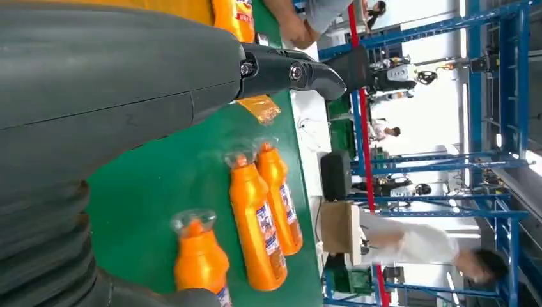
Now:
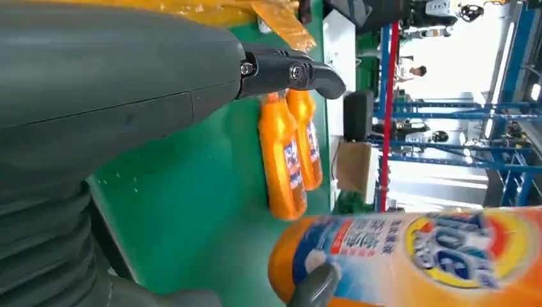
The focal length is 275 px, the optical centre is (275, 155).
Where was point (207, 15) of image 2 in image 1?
hidden
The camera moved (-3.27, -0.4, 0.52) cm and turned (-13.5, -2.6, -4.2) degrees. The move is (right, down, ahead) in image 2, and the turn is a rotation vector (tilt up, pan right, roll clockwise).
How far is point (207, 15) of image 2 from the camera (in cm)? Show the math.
Match in image 1: hidden, so can't triangulate
Depth ≈ 39.5 cm
